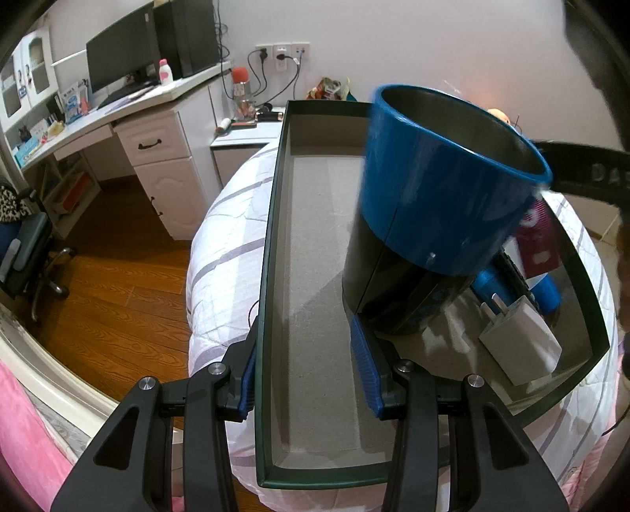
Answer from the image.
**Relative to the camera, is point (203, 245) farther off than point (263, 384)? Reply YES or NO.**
YES

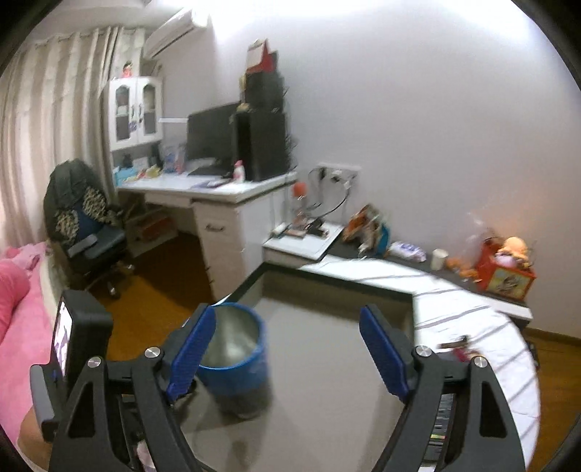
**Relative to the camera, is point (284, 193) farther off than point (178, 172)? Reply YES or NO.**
NO

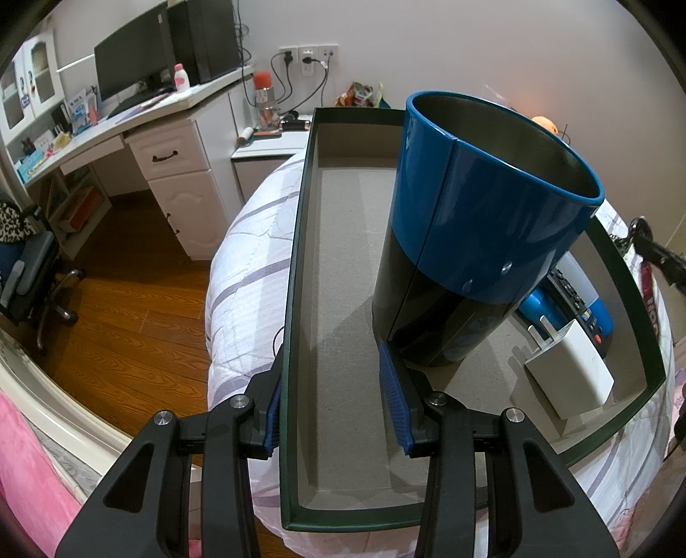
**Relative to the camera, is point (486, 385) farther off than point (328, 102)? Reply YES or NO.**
NO

